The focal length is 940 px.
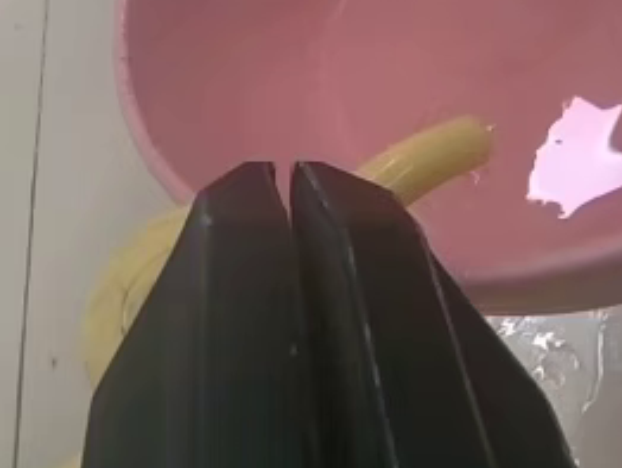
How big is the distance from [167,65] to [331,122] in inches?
1.43

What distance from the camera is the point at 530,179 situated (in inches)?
6.79

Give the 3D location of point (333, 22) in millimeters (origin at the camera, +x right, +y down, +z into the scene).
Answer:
(5, -47, 206)

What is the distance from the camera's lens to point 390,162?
132 millimetres

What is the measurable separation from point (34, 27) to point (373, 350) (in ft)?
1.534

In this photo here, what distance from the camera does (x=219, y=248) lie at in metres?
0.073

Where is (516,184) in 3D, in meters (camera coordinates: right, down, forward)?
(0.036, -0.009, 0.172)

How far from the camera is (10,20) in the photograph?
1.643ft

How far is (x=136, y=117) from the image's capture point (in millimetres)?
163

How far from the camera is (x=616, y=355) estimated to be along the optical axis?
12.48 inches

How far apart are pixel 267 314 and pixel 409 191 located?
0.207ft

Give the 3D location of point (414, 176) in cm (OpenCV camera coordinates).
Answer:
(1.4, -0.8, 13.1)

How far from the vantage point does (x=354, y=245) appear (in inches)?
2.96

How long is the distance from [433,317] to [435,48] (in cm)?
13.6

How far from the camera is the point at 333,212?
0.261 feet

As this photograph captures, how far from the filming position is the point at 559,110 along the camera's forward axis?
0.589ft
